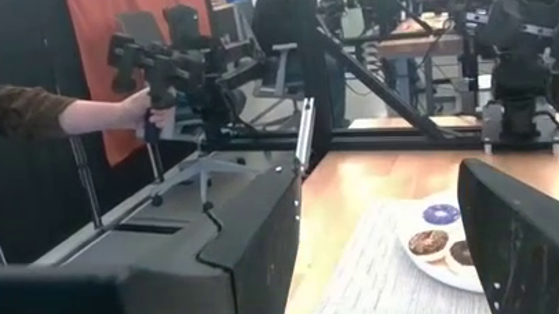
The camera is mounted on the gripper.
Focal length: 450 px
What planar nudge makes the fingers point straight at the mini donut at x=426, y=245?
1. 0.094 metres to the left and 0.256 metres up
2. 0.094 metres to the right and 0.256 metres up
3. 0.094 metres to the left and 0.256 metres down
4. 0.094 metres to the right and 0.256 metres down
4
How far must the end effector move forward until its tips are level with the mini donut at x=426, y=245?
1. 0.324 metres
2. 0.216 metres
1
